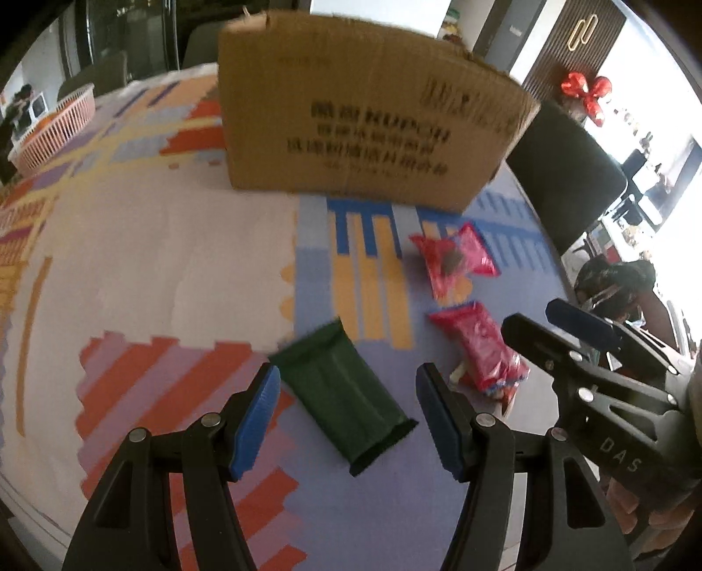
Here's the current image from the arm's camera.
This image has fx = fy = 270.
Looking at the picture, what's the actual width of the dark green snack packet? Use cm. Just the number. 4.7
how far the open cardboard box at (364, 119) from the dark green snack packet at (347, 398)
Use cm. Just the number. 18.4
Report the depth value at the open cardboard box. Use cm. Just the number. 15.7
